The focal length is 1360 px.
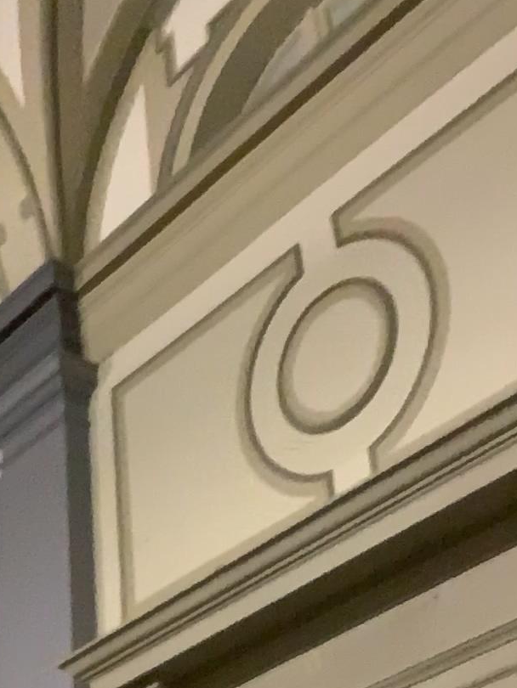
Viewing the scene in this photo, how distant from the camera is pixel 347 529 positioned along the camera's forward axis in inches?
172

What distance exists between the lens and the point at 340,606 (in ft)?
15.0

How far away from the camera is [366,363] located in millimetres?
5039

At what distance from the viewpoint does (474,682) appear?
4107 mm

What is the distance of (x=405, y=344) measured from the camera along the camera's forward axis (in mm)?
4910
